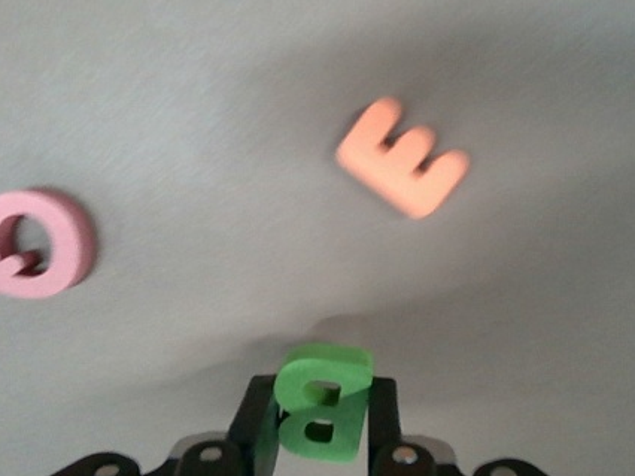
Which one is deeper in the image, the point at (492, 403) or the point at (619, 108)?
the point at (492, 403)
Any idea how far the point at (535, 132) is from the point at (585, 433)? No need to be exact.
Best guess: 96 mm.
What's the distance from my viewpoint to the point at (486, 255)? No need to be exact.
About 167 mm.
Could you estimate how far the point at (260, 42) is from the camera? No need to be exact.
The depth is 159 mm.
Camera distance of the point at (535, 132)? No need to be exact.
Depth: 157 mm.
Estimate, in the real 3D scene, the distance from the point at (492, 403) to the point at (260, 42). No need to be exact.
Around 128 mm.
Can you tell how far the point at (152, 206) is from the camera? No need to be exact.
173 mm, roughly.
